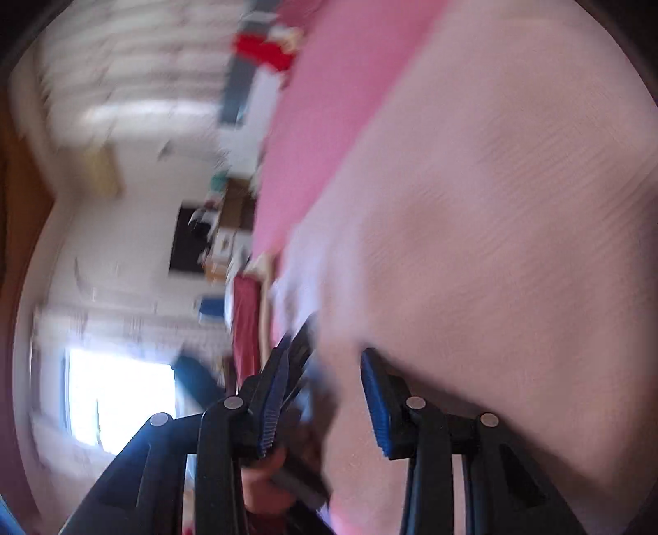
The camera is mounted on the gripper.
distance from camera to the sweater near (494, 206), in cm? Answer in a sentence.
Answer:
The sweater near (494, 206) sits 7.9 cm from the camera.
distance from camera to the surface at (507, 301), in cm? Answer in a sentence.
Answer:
The surface at (507, 301) sits 7.2 cm from the camera.
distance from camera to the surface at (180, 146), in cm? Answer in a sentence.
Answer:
The surface at (180, 146) sits 174.8 cm from the camera.
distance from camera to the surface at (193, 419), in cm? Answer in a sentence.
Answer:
The surface at (193, 419) sits 7.0 cm from the camera.
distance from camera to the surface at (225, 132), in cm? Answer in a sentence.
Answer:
The surface at (225, 132) sits 162.7 cm from the camera.
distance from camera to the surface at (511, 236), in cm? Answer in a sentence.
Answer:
The surface at (511, 236) sits 7.2 cm from the camera.
